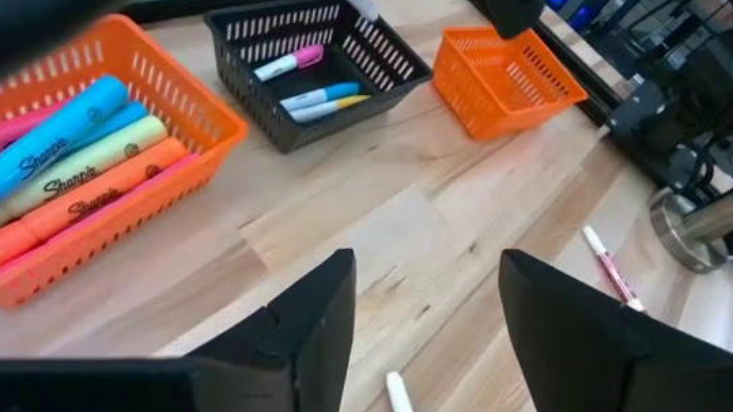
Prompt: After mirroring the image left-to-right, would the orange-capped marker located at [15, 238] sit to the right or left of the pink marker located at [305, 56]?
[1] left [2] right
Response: 2

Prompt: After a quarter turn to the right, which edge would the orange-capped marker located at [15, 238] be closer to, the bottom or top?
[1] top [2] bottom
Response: 1

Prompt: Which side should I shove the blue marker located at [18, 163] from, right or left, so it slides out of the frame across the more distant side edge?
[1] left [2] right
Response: 1

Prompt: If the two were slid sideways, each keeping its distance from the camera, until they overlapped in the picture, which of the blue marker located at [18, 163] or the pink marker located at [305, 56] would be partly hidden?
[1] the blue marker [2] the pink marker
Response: 2

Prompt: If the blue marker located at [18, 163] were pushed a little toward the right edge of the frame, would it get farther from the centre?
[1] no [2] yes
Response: 1

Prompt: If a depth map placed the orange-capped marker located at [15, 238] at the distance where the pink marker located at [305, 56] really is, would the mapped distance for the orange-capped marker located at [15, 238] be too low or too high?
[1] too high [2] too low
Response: 1

